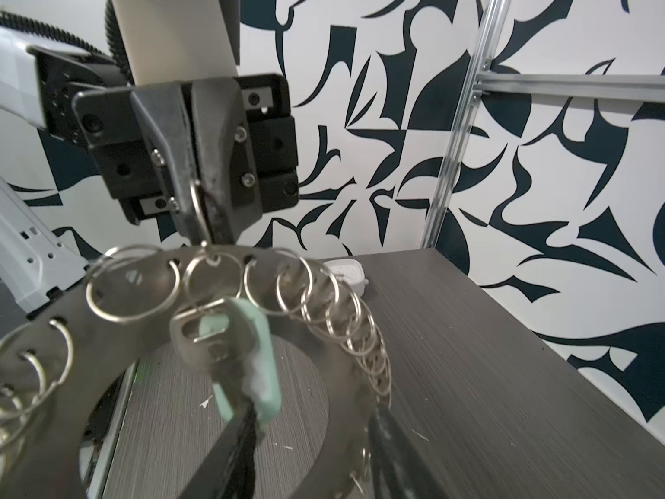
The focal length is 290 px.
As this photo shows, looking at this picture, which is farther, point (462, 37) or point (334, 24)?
point (462, 37)

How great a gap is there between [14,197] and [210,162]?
1.255 feet

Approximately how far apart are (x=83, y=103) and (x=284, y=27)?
0.563m

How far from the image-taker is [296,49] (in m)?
0.583

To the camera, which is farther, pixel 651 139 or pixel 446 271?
pixel 446 271

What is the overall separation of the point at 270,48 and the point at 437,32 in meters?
0.368

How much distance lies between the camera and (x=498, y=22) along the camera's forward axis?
0.654 m

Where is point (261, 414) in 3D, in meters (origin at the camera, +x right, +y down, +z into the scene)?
(-0.023, 0.049, 0.090)

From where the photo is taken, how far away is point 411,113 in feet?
2.364

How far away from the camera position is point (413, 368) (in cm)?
48.4

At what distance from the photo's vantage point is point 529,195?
0.627 metres

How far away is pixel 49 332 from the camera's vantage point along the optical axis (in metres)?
0.071

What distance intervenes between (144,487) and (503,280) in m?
0.728

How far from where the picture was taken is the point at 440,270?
752 mm

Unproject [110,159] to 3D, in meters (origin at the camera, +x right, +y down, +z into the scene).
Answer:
(-0.106, -0.040, 0.132)

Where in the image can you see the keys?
(208, 339)

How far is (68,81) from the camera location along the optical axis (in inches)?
8.50
